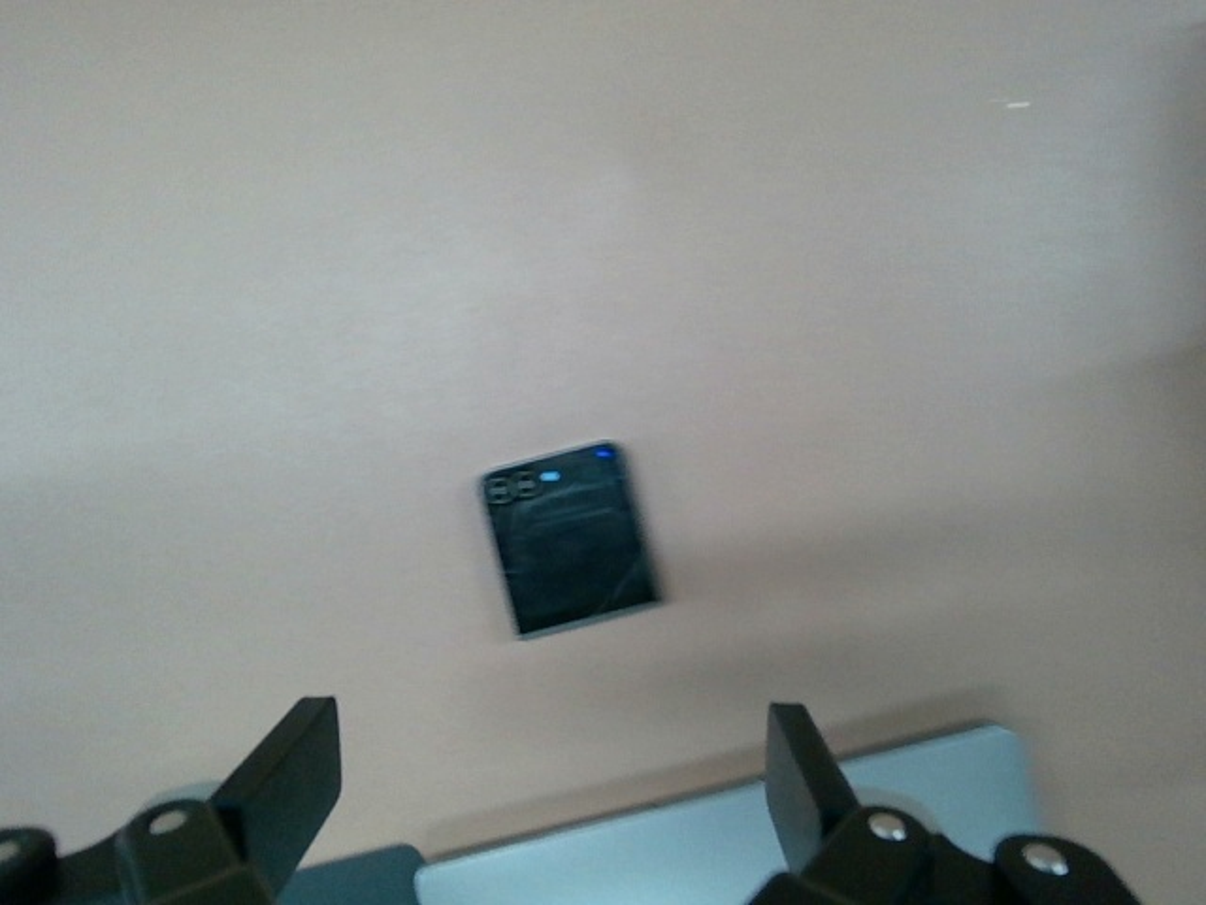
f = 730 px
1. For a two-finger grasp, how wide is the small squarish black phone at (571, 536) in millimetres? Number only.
72
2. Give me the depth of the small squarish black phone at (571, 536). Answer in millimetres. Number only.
356
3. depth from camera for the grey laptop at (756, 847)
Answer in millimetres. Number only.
353
